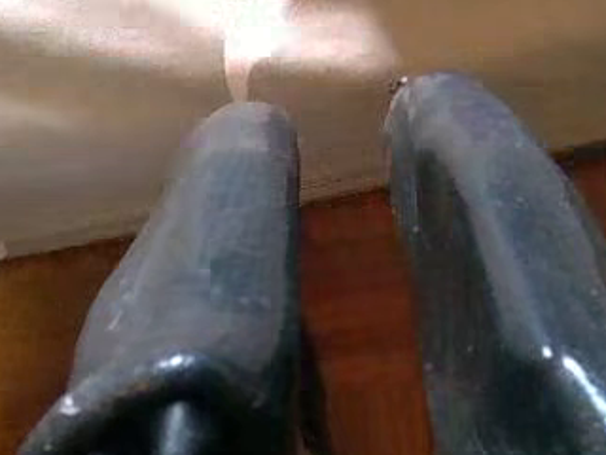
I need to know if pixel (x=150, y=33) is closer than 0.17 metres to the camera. no
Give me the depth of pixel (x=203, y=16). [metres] approx. 0.252 metres
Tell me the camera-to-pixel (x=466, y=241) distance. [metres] approx. 0.067 metres
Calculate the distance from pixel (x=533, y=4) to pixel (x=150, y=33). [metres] approx. 0.130 metres
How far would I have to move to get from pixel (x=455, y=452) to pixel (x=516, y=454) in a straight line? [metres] approx. 0.008 metres
